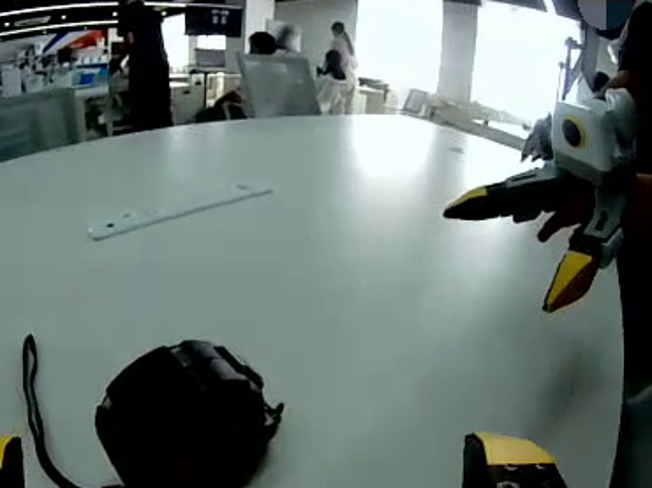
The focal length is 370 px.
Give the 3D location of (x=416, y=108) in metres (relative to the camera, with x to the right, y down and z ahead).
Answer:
(1.310, -1.868, 4.882)

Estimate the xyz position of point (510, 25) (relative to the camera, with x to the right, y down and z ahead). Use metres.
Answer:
(2.853, -3.165, 4.347)

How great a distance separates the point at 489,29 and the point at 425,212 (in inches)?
219.87

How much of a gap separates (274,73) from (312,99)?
0.24 meters

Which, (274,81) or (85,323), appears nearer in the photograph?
(85,323)

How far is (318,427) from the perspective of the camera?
223 millimetres

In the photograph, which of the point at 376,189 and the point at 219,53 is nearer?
the point at 376,189

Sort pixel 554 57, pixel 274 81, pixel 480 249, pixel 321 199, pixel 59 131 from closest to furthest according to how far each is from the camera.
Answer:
pixel 480 249
pixel 321 199
pixel 59 131
pixel 274 81
pixel 554 57

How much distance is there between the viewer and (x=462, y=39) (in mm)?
4848

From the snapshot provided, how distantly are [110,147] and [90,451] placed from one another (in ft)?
2.67

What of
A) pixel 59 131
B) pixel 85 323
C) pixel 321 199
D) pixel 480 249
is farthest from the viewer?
pixel 59 131

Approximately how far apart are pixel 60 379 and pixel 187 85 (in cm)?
373.7

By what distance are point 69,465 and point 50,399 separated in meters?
0.06

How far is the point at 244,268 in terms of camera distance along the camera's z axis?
381 mm

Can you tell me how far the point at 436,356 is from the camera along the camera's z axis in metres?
0.30

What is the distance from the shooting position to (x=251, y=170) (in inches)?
27.12

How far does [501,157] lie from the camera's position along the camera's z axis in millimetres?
1270

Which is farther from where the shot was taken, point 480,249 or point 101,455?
point 480,249

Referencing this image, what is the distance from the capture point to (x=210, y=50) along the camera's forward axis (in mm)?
3609

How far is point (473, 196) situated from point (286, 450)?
0.883ft

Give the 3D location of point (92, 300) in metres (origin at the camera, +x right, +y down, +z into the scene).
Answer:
(-0.213, 0.052, 0.293)

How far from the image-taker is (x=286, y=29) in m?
4.28

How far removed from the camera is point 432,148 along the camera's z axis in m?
1.14
